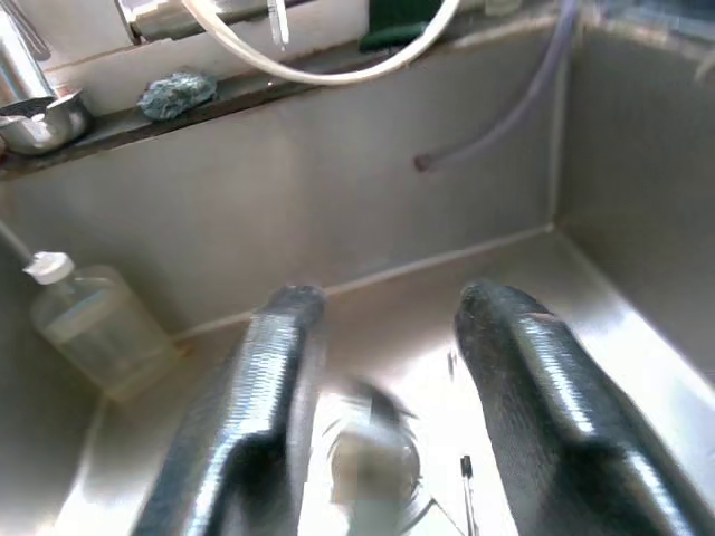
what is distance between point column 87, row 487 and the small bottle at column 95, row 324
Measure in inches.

about 5.7 inches

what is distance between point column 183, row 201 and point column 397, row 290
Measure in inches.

about 9.2 inches

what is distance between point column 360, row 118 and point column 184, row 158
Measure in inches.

about 6.2 inches

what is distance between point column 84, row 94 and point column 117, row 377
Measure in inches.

about 10.7 inches

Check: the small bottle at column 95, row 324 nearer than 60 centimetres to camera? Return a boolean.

true

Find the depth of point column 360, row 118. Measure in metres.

about 0.394 metres

